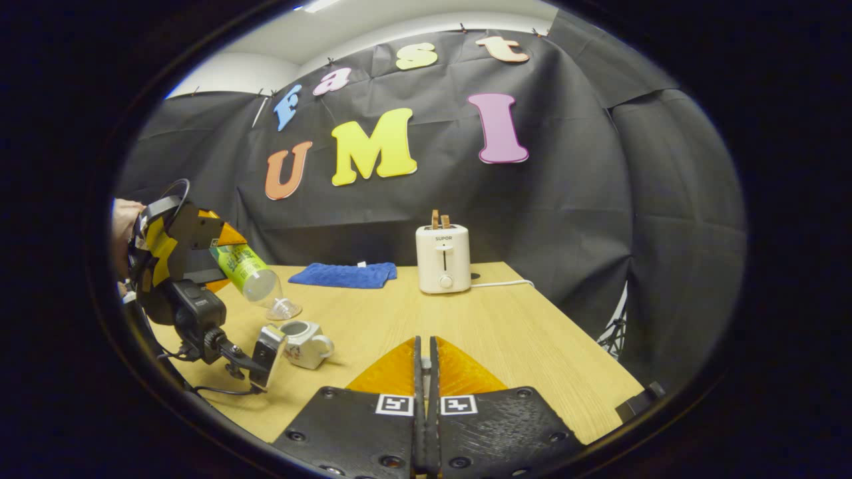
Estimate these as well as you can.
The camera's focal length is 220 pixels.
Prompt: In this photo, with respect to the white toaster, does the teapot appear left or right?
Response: left

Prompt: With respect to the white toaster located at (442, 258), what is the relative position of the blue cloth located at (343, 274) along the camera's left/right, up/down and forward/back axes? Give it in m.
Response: left 0.304 m / down 0.056 m / forward 0.177 m

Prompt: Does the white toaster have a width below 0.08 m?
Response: no

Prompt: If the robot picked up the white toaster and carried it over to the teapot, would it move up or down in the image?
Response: down

